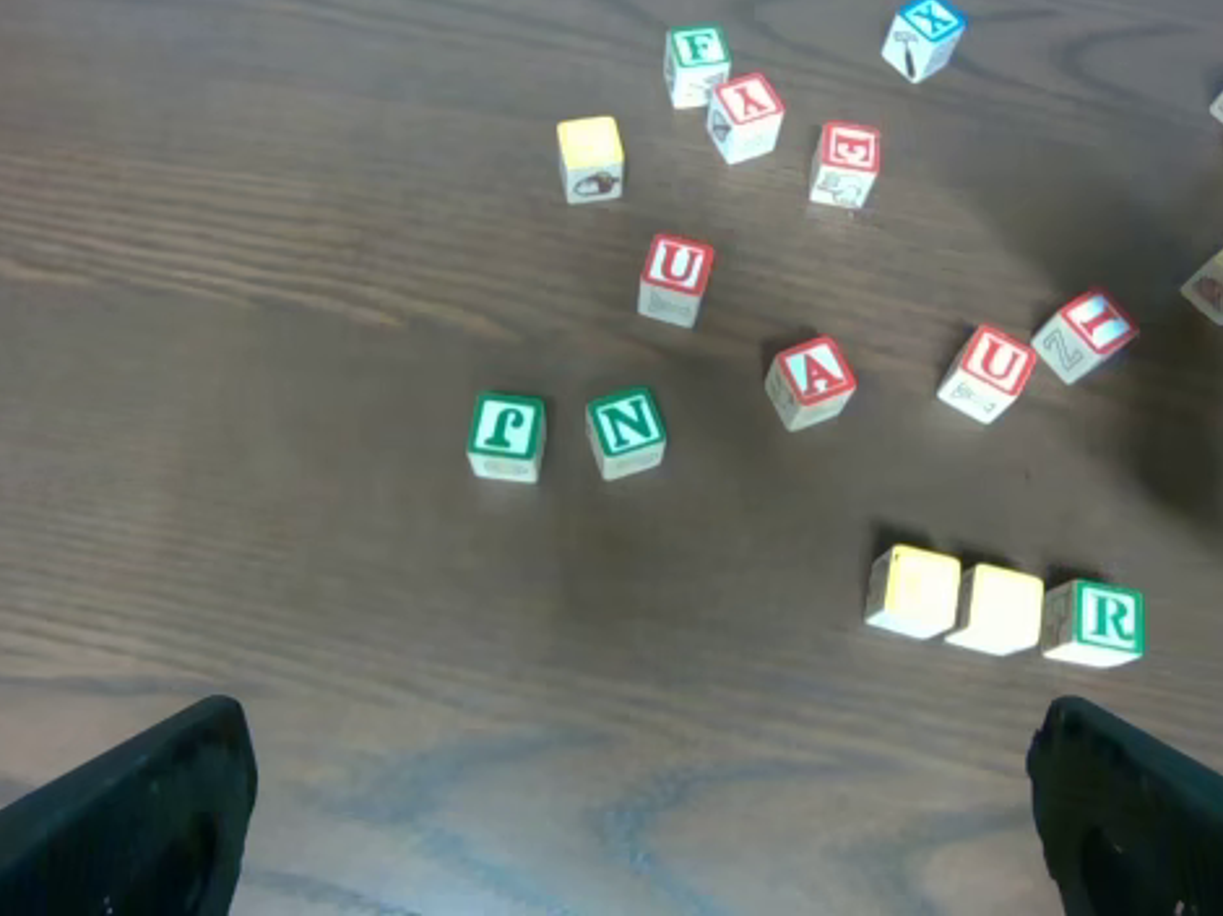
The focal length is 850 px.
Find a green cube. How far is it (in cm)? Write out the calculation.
Location: (1094, 612)
Opposite edges: (1092, 584), (1092, 667)
Size in the image = 667 - 584 = 83 px
Physical size ≈ 3.6 cm
Distance = focal length × physical size / size in the image = 850 × 3.6 / 83 = 36.9 cm
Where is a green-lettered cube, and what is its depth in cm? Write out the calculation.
Location: (511, 420)
Opposite edges: (501, 477), (512, 397)
Size in the image = √((512 - 501)² + (477 - 397)²) = 81 px
Physical size ≈ 3.6 cm
Distance = focal length × physical size / size in the image = 850 × 3.6 / 81 = 37.8 cm
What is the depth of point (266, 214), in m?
0.444
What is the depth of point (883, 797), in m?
0.353
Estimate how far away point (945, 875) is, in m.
0.344
